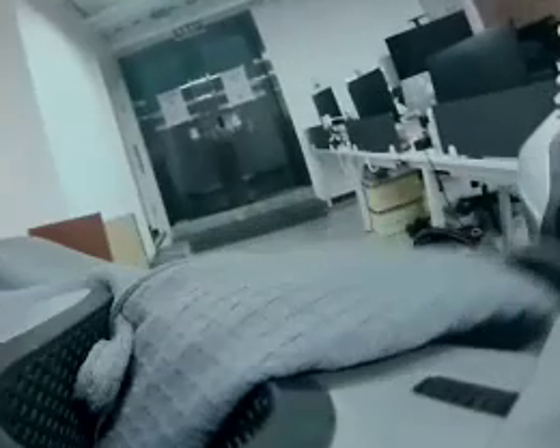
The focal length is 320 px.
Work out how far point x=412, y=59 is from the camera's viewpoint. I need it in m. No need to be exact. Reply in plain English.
From the viewpoint of this photo, point x=412, y=59 is 3.8m away.

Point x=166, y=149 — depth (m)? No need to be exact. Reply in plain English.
The camera sees point x=166, y=149 at a depth of 4.0m.

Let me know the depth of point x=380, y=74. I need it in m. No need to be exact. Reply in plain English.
In camera coordinates, point x=380, y=74 has a depth of 2.2m.

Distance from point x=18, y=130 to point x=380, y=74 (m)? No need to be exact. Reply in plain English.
Going straight from point x=380, y=74 to point x=18, y=130 covers 2.3m.

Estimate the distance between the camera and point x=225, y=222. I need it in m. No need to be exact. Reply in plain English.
The distance from the camera to point x=225, y=222 comes out to 4.4m.

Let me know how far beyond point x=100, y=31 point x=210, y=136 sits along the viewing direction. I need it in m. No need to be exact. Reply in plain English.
Along the optical axis, point x=210, y=136 is offset behind point x=100, y=31 by 1.2m.

